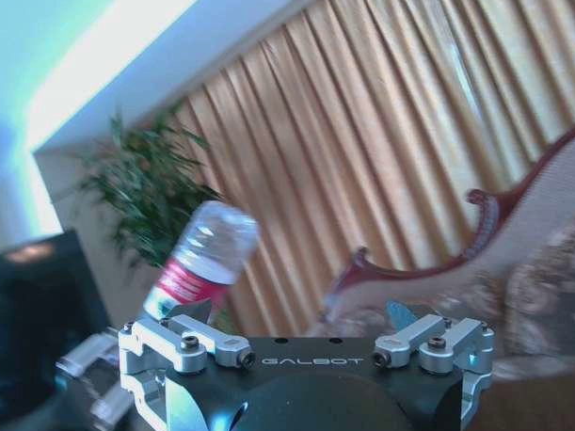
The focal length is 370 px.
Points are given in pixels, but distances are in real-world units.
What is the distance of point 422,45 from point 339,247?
1278 millimetres

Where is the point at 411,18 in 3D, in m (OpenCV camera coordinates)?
(0.680, -1.081, 2.026)

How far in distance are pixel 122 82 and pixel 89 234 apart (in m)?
1.140

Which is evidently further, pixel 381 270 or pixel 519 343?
pixel 381 270

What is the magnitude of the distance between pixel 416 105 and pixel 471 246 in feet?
2.971

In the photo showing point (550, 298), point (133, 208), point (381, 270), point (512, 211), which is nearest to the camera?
point (550, 298)

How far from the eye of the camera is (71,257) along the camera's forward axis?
7.320 feet

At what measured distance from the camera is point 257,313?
2.775m

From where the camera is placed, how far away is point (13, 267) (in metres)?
2.055

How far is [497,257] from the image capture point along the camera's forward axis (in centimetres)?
148.6

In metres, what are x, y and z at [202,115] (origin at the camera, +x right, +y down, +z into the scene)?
(-0.633, -0.750, 2.750)

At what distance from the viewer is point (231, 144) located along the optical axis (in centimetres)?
267.2

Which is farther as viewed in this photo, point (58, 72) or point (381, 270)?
point (58, 72)

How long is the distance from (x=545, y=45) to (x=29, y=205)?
3288 millimetres

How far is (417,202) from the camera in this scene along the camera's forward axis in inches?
84.78

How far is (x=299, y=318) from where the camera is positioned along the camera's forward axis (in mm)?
2625

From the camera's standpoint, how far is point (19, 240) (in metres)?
2.691

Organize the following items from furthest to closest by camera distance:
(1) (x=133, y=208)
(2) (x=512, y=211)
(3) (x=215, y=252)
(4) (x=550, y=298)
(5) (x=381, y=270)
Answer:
1. (1) (x=133, y=208)
2. (5) (x=381, y=270)
3. (2) (x=512, y=211)
4. (4) (x=550, y=298)
5. (3) (x=215, y=252)

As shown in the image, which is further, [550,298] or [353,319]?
[353,319]

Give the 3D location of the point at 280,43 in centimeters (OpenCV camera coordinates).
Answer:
(-4.3, -111.7, 239.7)

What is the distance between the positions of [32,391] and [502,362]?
2.286 meters

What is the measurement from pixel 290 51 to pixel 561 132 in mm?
1579

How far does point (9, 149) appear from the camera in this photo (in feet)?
8.471
